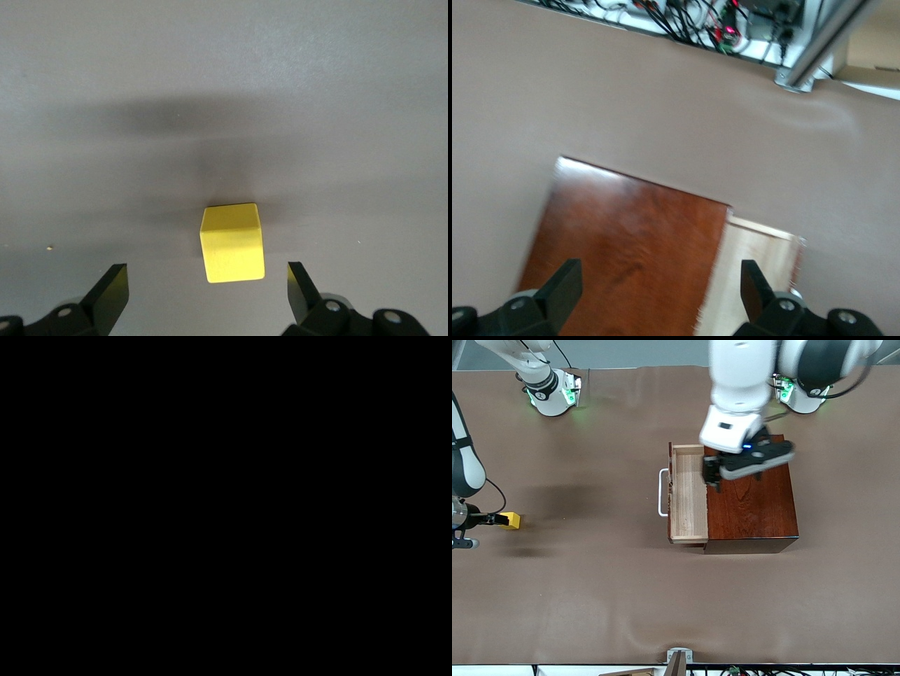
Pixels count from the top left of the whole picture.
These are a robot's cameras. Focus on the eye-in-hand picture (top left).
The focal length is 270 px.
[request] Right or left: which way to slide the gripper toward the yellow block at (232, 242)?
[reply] right
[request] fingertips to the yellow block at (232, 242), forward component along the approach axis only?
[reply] 5.5 cm
